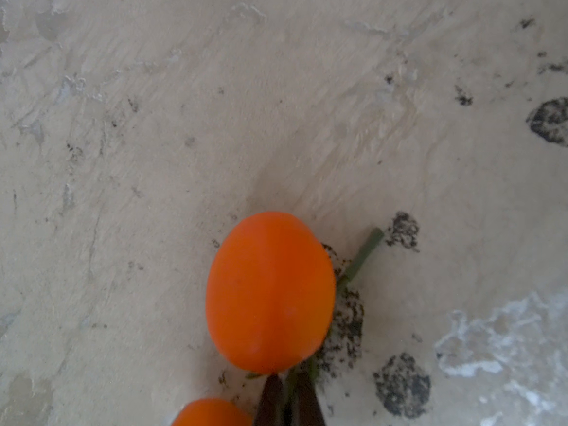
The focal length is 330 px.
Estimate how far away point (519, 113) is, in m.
0.109
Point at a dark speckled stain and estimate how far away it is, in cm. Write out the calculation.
Position in the image: (402, 381)
Endpoints: (384, 406), (424, 370)
Size in the image = sqrt((424 - 384)^2 + (406 - 370)^2) = 54 px
Real size: about 1.8 cm
Depth = focal length * real size / size in the image = 330 * 1.8 / 54 = 11.0 cm
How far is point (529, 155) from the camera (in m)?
0.107
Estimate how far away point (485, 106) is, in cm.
11.2
